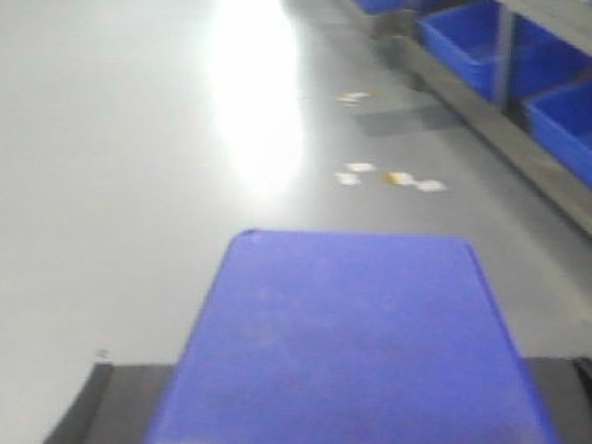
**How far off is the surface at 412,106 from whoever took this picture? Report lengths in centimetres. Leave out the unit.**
249.2

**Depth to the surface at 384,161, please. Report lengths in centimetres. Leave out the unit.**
223.9

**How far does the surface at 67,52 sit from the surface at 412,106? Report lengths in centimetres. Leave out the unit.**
137.0

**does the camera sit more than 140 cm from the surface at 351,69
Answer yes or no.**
Yes.

